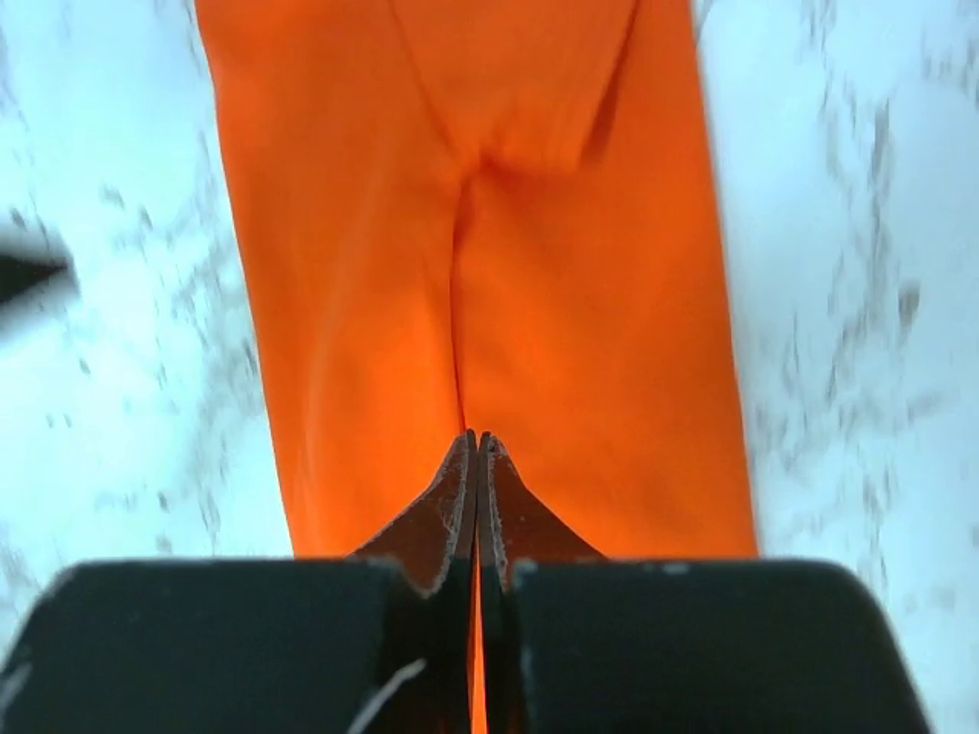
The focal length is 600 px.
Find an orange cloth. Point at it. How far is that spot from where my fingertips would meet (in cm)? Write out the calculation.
Where the fingertips would meet: at (478, 452), depth ≈ 14.9 cm
Orange cloth: at (470, 187), depth ≈ 24.1 cm
Forward = object depth - fingertip depth = 24.1 - 14.9 = 9.2 cm
Right of the fingertips ≈ -0.5 cm
Down from the fingertips ≈ -9.4 cm
Total distance = √(forward² + right² + down²) = √(9.2² + (-0.5)² + (-9.4)²) = 13.2 cm
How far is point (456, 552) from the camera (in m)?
0.080
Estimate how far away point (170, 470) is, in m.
0.315
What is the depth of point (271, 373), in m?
0.287
